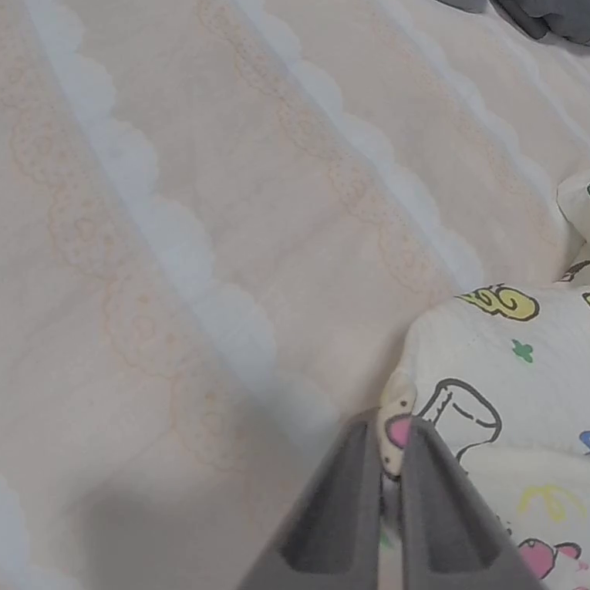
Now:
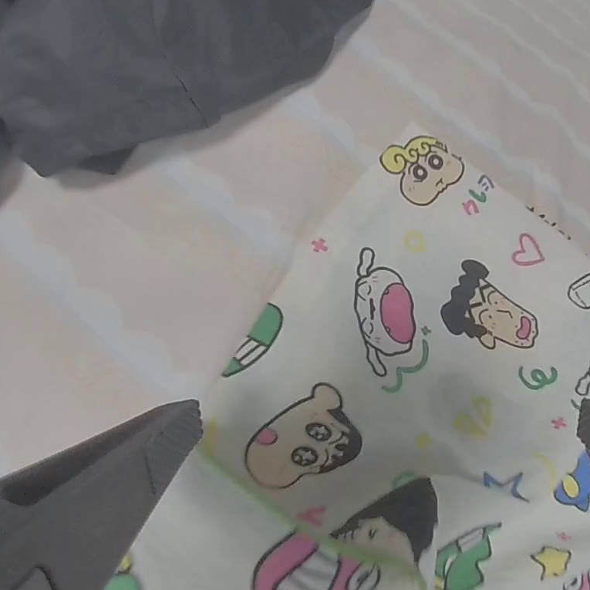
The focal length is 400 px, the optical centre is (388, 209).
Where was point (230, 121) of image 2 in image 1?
[580, 48]
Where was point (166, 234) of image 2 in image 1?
[574, 81]
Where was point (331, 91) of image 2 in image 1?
out of view
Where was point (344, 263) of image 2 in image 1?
out of view
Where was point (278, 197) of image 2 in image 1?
out of view
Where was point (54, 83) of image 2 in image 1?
out of view
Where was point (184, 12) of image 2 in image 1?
out of view
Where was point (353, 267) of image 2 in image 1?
out of view
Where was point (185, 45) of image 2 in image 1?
out of view
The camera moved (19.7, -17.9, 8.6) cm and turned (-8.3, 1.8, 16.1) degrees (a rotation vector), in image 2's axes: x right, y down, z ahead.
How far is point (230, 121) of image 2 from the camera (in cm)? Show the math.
Same point in image 1: (580, 48)
Lens distortion: too large to triangulate
Depth: about 21.1 cm
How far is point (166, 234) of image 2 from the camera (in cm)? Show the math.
Same point in image 1: (574, 81)
Lens distortion: too large to triangulate
Depth: about 17.3 cm
